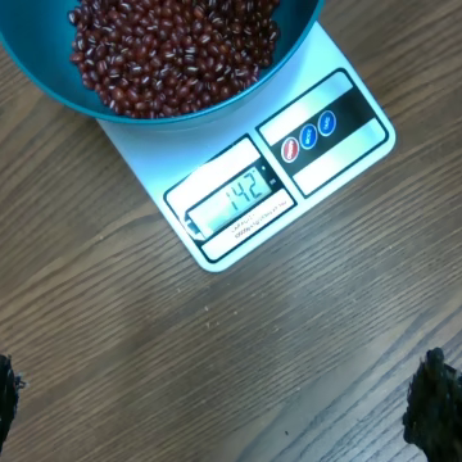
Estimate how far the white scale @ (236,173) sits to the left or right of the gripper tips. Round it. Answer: 0.01 meters to the right
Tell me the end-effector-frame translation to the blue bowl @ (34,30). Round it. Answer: 0.10 meters to the left, 0.07 meters up, 0.18 meters forward
